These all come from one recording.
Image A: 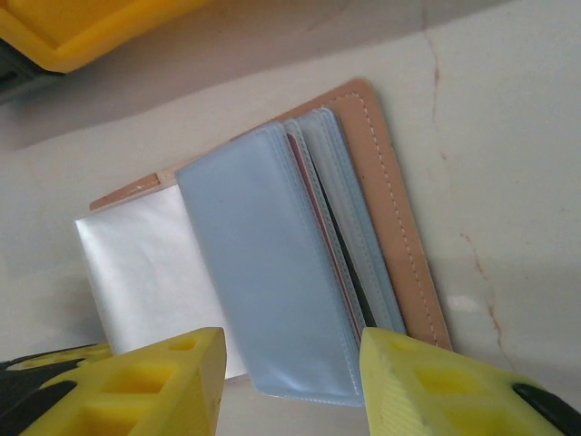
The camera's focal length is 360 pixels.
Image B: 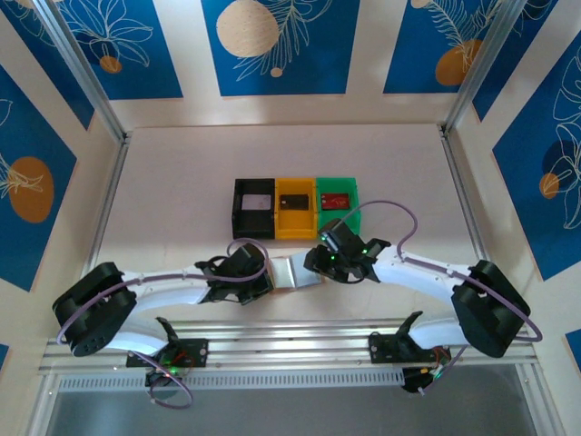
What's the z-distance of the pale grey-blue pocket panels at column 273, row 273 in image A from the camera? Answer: 0.12 metres
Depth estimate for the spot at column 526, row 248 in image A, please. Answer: 0.10 metres
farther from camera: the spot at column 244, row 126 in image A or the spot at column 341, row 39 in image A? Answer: the spot at column 244, row 126 in image A
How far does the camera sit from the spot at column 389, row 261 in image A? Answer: 0.12 metres
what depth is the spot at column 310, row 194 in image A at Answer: 0.11 metres
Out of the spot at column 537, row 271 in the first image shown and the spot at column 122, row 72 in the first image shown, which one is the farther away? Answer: the spot at column 122, row 72 in the first image shown
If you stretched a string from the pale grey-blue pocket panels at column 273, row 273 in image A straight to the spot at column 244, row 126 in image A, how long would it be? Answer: 0.06 metres
